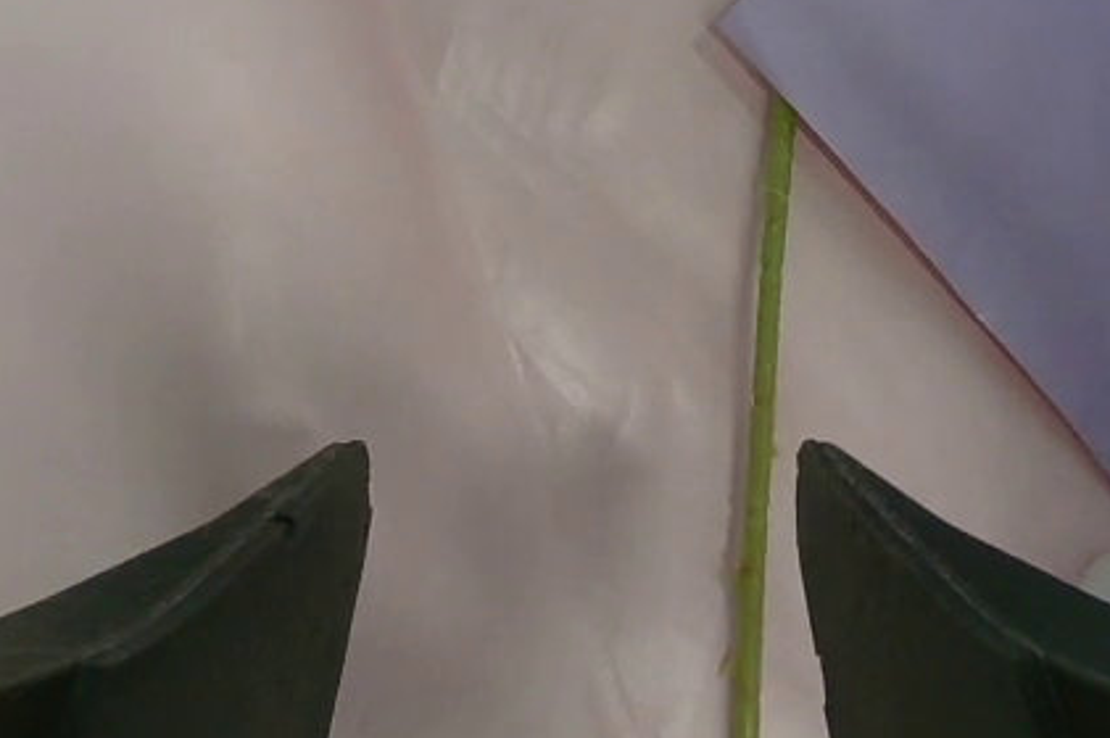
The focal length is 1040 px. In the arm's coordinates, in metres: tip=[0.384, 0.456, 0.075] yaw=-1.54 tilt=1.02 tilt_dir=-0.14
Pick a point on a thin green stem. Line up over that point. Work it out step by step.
Thin green stem: pixel (742, 728)
Spot straight below the gripper: (508, 466)
Gap right in the picture ~ 0.049 m
Gap up in the picture ~ -0.054 m
Picture right, in the arm's axes = (cos(yaw), sin(yaw)) = (cos(-1.54), sin(-1.54)) = (0.031, -1.000)
Picture up, in the arm's axes = (-sin(yaw), cos(yaw)) = (1.000, 0.031)
Move = gap right * picture right + gap up * picture up = 0.049 * (0.031, -1.000) + (-0.054) * (1.000, 0.031) = (-0.052, -0.051) m
Target = tip + move = (0.384, 0.456) + (-0.052, -0.051) = (0.332, 0.405) m
Length of the move = sqrt((-0.052)**2 + (-0.051)**2) = 0.073 m
Lined up already (within 0.02 m)? 0.073 >= 0.02, so no
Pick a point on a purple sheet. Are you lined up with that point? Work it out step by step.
Purple sheet: pixel (971, 32)
Spot straight below the gripper: (508, 466)
Gap right in the picture ~ 0.089 m
Gap up in the picture ~ 0.086 m
Picture right, in the arm's axes = (cos(yaw), sin(yaw)) = (cos(-1.54), sin(-1.54)) = (0.031, -1.000)
Picture up, in the arm's axes = (-sin(yaw), cos(yaw)) = (1.000, 0.031)
Move = gap right * picture right + gap up * picture up = 0.089 * (0.031, -1.000) + 0.086 * (1.000, 0.031) = (0.089, -0.086) m
Target = tip + move = (0.384, 0.456) + (0.089, -0.086) = (0.473, 0.370) m
Length of the move = sqrt(0.089**2 + (-0.086)**2) = 0.124 m
Lined up (within 0.02 m)? 0.124 >= 0.02, so no
